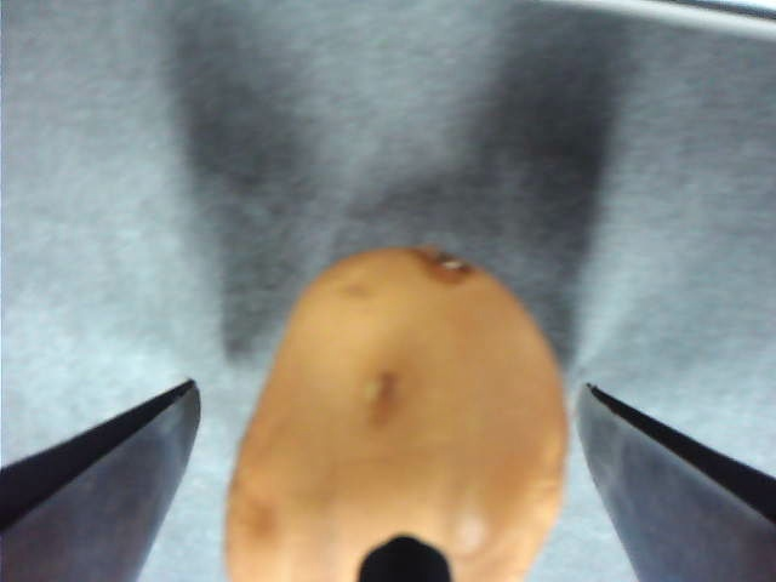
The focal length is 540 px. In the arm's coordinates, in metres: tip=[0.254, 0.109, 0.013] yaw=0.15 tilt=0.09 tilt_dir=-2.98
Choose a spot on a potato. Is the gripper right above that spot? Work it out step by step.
Potato: at (410, 415)
Where the gripper would land: (397, 394)
Offset right in the picture ~ 0.006 m
Offset up in the picture ~ 0.016 m, ignoring height (the point only appears below the landing spot because of the viewpoint)
Picture right, in the arm's axes = (cos(yaw), sin(yaw)) = (cos(0.15), sin(0.15)) = (0.989, 0.149)
Picture up, in the arm's axes = (-sin(yaw), cos(yaw)) = (-0.149, 0.989)
Move = offset right * picture right + offset up * picture up = 0.006 * (0.989, 0.149) + 0.016 * (-0.149, 0.989) = (0.004, 0.017) m
Target = tip + move = (0.254, 0.109) + (0.004, 0.017) = (0.258, 0.126) m
Distance to move = sqrt(0.004**2 + 0.017**2) = 0.017 m
Lined up (within 0.02 m)? 0.017 < 0.02, so yes
